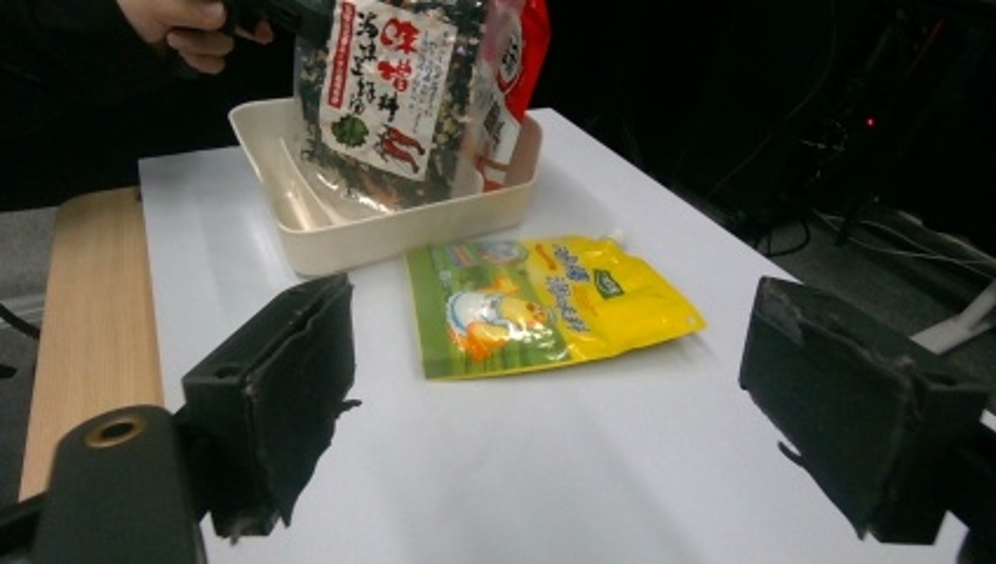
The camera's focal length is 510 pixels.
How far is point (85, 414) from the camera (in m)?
0.313
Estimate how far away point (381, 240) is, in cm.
39.9
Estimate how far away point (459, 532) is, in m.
0.262
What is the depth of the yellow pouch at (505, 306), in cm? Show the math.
Physical size ~ 19.8 cm
Opposite edges: (416, 318), (670, 286)
Apparent size = sqrt((670 - 416)**2 + (318 - 286)**2) = 256 px
Distance = focal length * physical size / apparent size = 510 * 19.8 / 256 = 39.4 cm
